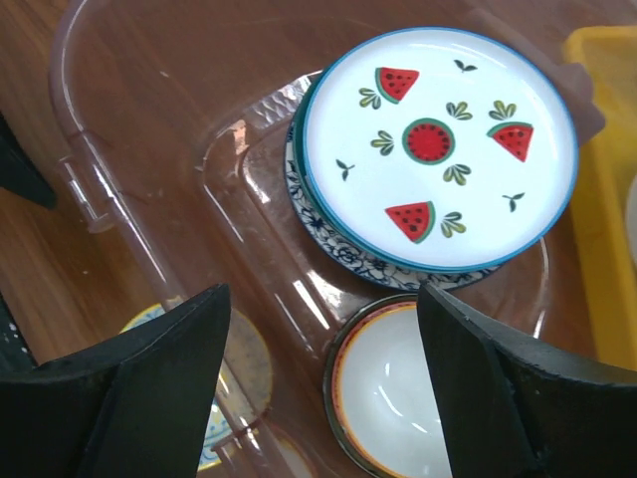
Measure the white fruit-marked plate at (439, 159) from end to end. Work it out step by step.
Real span ≈ 20.7 cm
Edges: (303, 149), (577, 149)
Span in pixels = 577 - 303 = 274 px
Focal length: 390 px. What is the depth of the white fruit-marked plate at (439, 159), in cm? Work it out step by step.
Depth = focal length × real span / span in pixels = 390 × 20.7 / 274 = 29.5 cm
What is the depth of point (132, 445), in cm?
7.6
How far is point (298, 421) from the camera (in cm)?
32.7
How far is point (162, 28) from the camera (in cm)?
40.5
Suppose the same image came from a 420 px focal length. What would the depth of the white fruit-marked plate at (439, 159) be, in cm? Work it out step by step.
Depth = focal length × real span / span in pixels = 420 × 20.7 / 274 = 31.7 cm
